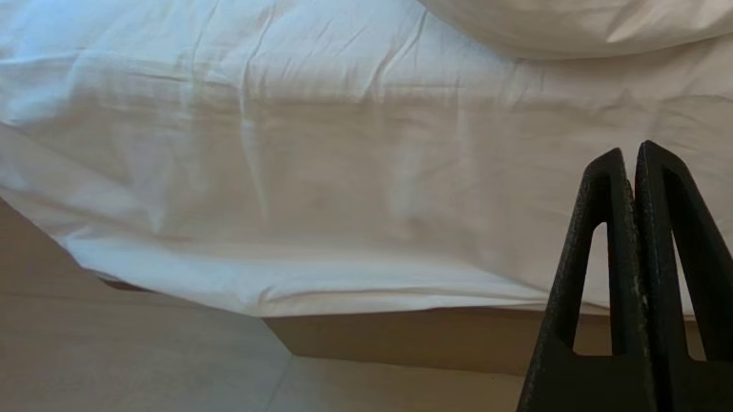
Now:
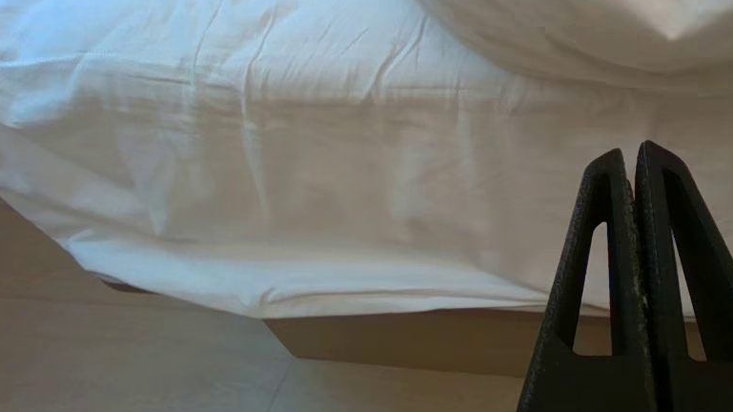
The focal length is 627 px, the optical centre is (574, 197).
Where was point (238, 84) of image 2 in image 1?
[237, 82]
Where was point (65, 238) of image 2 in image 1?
[62, 236]
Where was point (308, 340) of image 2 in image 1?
[307, 339]
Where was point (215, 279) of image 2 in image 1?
[214, 278]
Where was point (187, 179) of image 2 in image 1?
[185, 177]
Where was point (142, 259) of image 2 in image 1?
[140, 257]
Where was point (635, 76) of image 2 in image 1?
[635, 74]
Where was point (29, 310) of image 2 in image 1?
[28, 308]
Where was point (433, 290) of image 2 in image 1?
[432, 288]
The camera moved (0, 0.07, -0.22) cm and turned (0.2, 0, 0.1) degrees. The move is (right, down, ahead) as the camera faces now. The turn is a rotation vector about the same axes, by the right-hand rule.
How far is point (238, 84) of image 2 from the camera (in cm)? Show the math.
In image 1: (237, 82)
Lens distortion: small
With the camera's turn undone = (237, 82) rotated by (-0.2, 0, -0.1) degrees = (237, 85)
Shift in x = 237 - 238 = -1 px, too small to triangulate
Depth by eye ≈ 46.6 cm
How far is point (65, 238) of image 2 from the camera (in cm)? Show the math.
In image 1: (62, 236)
Lens distortion: small
With the camera's turn undone = (62, 236) rotated by (-0.2, 0, -0.1) degrees = (62, 239)
Shift in x = 62 - 65 = -3 px, too small to triangulate
Depth by eye ≈ 65.6 cm
